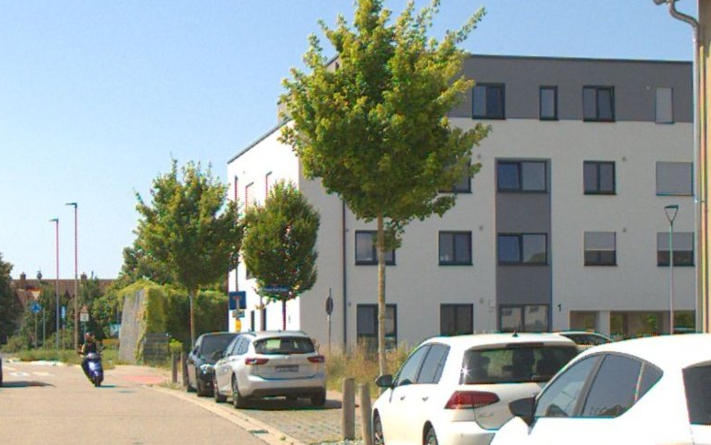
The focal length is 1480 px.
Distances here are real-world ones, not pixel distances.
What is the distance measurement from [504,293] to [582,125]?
756cm

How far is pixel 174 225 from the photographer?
137 ft

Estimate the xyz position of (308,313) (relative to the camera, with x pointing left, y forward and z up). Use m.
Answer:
(1.91, 59.60, -3.46)

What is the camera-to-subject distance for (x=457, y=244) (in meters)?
61.6

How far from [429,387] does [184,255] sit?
2759cm

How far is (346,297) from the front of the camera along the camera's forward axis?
197 ft

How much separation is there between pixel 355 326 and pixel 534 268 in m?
8.00

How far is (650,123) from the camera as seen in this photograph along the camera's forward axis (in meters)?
64.0

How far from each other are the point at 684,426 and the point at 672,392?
0.30 meters

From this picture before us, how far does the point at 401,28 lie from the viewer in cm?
1865

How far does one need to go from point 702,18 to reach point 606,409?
15390mm

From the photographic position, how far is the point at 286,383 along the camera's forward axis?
94.7 feet

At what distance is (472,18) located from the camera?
62.9 feet

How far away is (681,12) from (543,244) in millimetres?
39834

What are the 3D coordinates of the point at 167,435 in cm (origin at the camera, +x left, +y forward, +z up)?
(287, 2236, -308)

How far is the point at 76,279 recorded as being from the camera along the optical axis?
77880 mm

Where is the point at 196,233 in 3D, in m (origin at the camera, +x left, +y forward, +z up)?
(4.48, 41.66, -0.31)

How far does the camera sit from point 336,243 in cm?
6010
